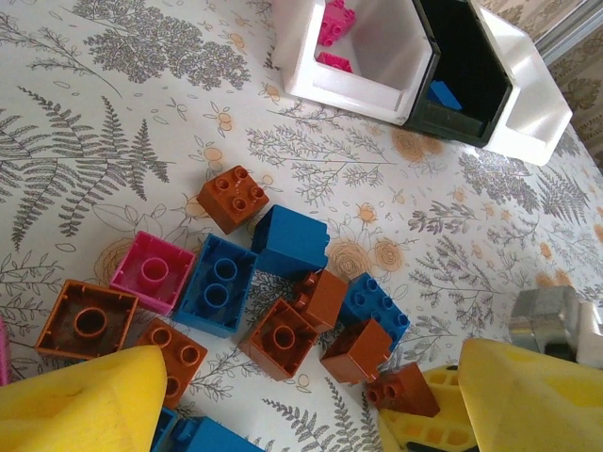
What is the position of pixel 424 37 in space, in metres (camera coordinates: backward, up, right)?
(-0.327, 0.170, 0.107)

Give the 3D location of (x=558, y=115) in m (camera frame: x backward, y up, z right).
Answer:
(-0.445, 0.136, 0.310)

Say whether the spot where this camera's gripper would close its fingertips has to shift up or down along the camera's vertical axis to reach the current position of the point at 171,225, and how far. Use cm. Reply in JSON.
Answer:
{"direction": "up", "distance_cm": 3.5}

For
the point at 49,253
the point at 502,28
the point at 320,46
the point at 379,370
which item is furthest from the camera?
the point at 502,28

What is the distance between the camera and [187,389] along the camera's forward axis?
0.190 metres

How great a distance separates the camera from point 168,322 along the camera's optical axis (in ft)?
0.651

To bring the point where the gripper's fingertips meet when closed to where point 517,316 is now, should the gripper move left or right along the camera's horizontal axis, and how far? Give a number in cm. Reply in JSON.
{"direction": "right", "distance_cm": 9.2}

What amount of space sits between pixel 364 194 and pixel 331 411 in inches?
6.84

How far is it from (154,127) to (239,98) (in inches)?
3.08

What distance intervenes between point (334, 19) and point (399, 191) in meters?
0.181

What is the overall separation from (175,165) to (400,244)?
0.623 ft

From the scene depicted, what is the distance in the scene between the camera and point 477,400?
85 millimetres

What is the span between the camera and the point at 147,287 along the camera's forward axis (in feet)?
0.605

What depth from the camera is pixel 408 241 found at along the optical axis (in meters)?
0.319

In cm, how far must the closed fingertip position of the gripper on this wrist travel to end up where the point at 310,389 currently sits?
14.2

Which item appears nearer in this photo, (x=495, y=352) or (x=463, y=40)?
(x=495, y=352)

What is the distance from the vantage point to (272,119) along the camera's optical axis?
303 millimetres

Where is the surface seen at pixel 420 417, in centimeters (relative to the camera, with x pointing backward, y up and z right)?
(-20.2, -10.6, 6.4)

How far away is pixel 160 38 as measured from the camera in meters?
0.283

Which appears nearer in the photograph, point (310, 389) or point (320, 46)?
point (310, 389)

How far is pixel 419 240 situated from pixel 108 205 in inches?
9.69

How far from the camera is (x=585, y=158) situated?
628mm

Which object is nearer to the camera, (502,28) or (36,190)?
(36,190)

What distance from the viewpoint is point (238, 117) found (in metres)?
0.286

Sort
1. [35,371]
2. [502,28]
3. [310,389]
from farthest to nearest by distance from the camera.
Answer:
[502,28], [310,389], [35,371]

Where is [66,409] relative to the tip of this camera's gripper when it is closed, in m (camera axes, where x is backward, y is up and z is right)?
(0.030, 0.002, -0.044)

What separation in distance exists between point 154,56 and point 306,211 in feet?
0.531
